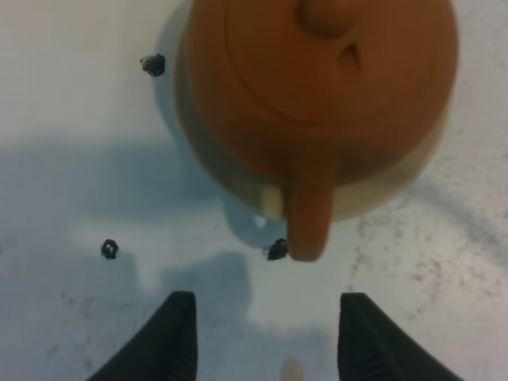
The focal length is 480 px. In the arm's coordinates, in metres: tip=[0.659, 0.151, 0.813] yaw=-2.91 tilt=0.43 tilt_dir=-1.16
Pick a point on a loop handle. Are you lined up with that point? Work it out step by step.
Loop handle: at (309, 215)
Spot straight below the gripper: (279, 272)
Offset right in the picture ≈ 0.011 m
Offset up in the picture ≈ 0.024 m
Picture right, in the arm's axes = (cos(yaw), sin(yaw)) = (cos(-2.91), sin(-2.91)) = (-0.973, -0.230)
Picture up, in the arm's axes = (-sin(yaw), cos(yaw)) = (0.230, -0.973)
Move = offset right · picture right + offset up · picture up = 0.011 · (-0.973, -0.230) + 0.024 · (0.230, -0.973) = (-0.005, -0.026) m
Goal = tip + move = (0.659, 0.151) + (-0.005, -0.026) = (0.654, 0.125) m
Length of the move = √((-0.005)² + (-0.026)²) = 0.026 m
Lined up (within 0.02 m)? 0.026 ≥ 0.02, so no
